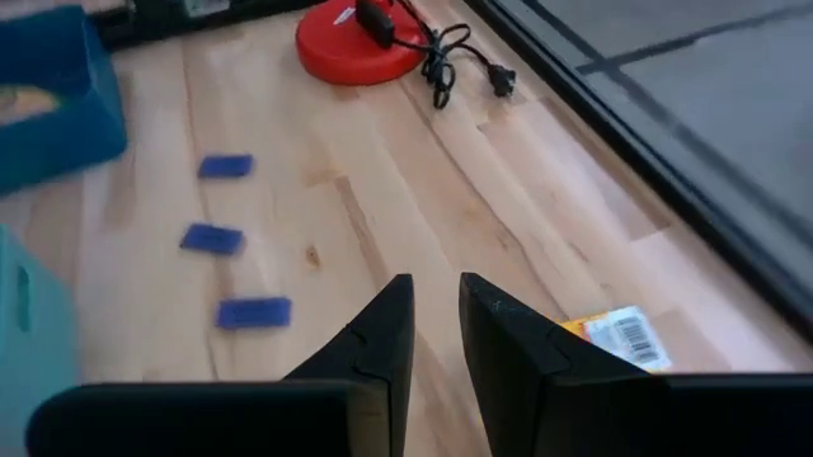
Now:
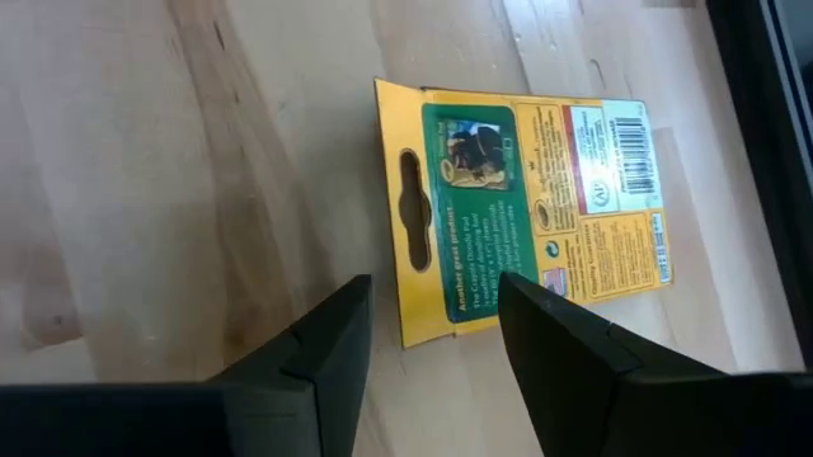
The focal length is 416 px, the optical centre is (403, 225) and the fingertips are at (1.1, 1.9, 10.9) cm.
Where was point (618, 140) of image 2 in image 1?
[622, 333]
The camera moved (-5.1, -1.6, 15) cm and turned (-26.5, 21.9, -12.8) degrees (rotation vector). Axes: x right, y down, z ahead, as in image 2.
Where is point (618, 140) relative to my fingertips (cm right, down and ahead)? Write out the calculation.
Same point in image 1: (622, 333)
Lens distortion: small
With the camera's turn undone = (622, 333) rotated by (26.5, -21.9, 12.8) degrees = (437, 159)
Parallax in x = 437 - 618 = -181 px
Pixels from centre = 437 - 403 = 34 px
Depth = (focal length * move right - pixels from centre * move ahead) / parallax = (416 * (-5.1) - 34 * 15) / (-181) = (-2121.6 - 510) / (-181) = -2631.6 / (-181) = 14.5 cm
Right of the camera = (x - centre x) * depth / focal length = (618 - 403) * 14.5 / 416 = 7.5 cm
Down from the camera = (y - centre y) * depth / focal length = (140 - 225) * 14.5 / 416 = -3.0 cm
From the fingertips = (right, down, depth) - fingertips = (7.5, -3.0, 14.5) - (1.1, 1.9, 10.9) = (6.4, -4.9, 3.6) cm
Between the fingers? no
